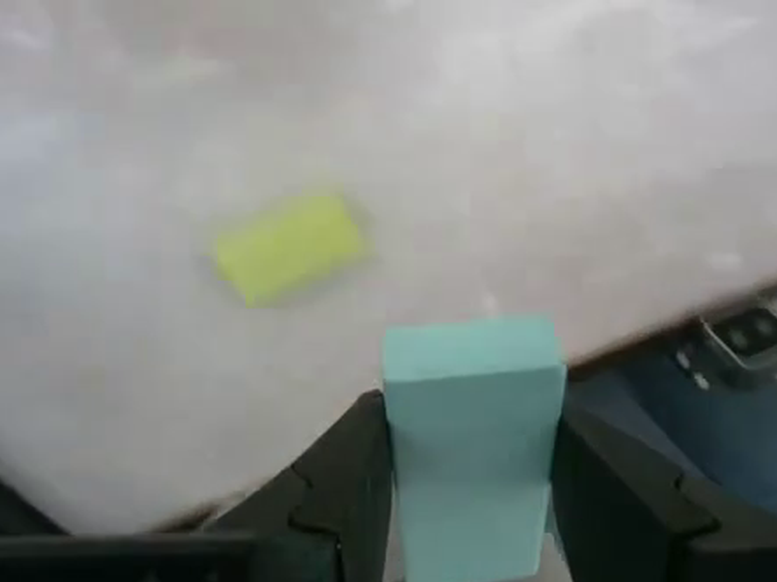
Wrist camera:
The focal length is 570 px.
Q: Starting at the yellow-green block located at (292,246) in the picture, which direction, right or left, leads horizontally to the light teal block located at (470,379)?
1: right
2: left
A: 1
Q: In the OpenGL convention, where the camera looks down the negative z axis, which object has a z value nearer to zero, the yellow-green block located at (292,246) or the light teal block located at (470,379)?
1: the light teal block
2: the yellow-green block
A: 1
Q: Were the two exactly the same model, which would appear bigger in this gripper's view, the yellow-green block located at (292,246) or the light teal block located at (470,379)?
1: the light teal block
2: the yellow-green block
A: 1
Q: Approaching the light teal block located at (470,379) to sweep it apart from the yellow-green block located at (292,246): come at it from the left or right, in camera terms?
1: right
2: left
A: 2
